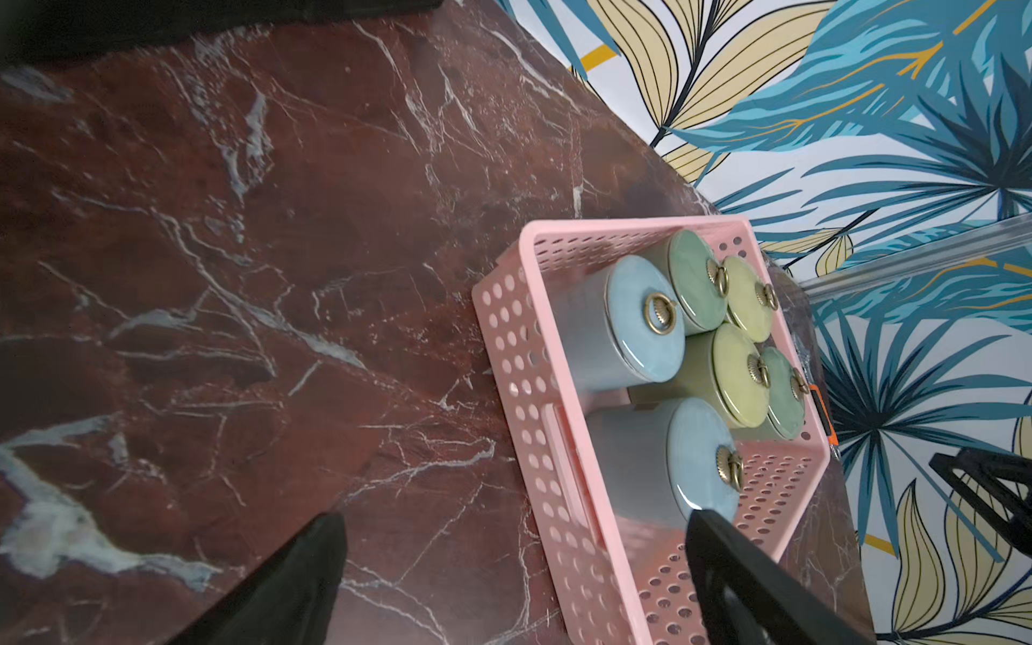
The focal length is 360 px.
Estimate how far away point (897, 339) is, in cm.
66.0
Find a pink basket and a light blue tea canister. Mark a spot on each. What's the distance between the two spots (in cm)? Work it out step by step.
Pink basket: pixel (625, 589), depth ≈ 17.7 cm
Light blue tea canister: pixel (618, 321), depth ≈ 21.5 cm
Offset across the image ≈ 12.4 cm
Depth offset = 21.5 - 17.7 = 3.8 cm
Straight-line distance = √(offset across the image² + depth offset²) = √(12.4² + 3.8²) = 13.0 cm
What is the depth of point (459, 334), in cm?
25.2
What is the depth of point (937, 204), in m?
0.573
